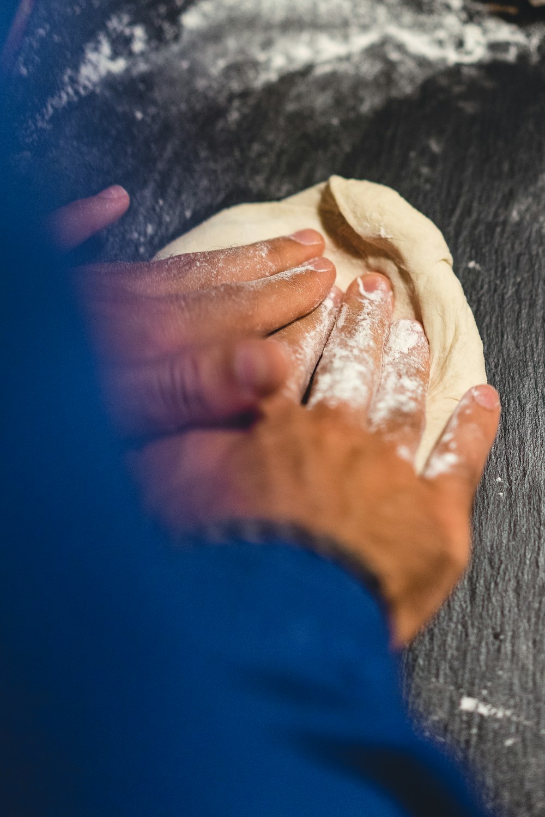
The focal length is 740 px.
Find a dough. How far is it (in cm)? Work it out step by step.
Position in the image: (378, 249)
Edges: (238, 205), (484, 359)
Size in the image = √((484 - 238)² + (359 - 205)²) = 290 px
Real size ≈ 17.0 cm
Depth = focal length · real size / size in the image = 740 · 17.0 / 290 = 43.4 cm
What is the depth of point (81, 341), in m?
0.342
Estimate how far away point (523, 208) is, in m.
0.503
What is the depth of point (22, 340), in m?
0.333
